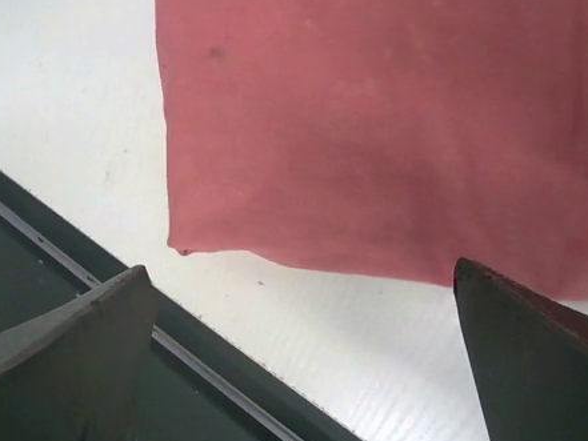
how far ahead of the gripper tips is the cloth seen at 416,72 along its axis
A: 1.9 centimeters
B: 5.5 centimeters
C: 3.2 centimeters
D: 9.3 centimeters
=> D
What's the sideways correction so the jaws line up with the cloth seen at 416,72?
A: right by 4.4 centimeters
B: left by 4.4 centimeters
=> A
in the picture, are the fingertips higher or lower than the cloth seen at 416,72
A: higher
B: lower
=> B
